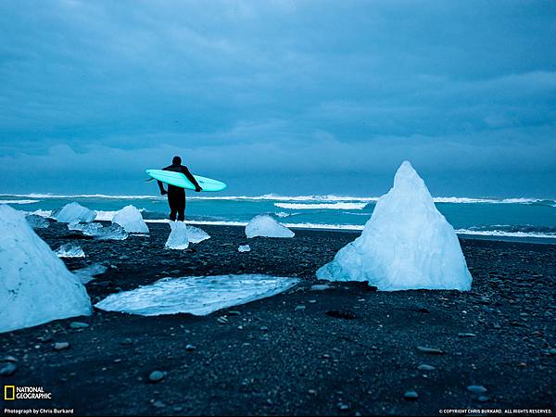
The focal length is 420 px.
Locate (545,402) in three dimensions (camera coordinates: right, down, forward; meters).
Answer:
(1.78, 1.30, 2.77)

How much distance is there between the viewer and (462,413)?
2.60 m

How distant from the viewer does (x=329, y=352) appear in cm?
340

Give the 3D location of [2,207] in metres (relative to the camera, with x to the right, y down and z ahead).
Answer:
(-2.92, -0.01, 4.39)

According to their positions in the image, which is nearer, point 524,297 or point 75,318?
point 75,318

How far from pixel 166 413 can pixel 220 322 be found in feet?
5.33

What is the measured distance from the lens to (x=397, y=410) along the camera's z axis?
102 inches

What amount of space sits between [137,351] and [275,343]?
1.13 m

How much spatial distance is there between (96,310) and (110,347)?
1135 millimetres

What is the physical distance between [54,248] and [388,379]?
26.7 ft

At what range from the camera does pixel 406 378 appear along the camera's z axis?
3.03 m

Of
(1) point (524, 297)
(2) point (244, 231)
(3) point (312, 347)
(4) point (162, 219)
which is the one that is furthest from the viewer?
(4) point (162, 219)

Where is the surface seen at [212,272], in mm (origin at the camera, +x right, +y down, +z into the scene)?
(-1046, 1032, 6648)

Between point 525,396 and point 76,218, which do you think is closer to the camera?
point 525,396

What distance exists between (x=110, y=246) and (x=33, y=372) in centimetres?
677

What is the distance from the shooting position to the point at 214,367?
307cm

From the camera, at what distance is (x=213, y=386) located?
2775 millimetres

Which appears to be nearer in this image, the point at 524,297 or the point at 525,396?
the point at 525,396

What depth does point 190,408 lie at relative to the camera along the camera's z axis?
2.51m

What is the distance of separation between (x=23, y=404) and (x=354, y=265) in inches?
176

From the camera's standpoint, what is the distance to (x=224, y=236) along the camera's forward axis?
43.6ft

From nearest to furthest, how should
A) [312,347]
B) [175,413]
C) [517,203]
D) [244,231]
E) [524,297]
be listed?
1. [175,413]
2. [312,347]
3. [524,297]
4. [244,231]
5. [517,203]

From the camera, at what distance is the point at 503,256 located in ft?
33.9
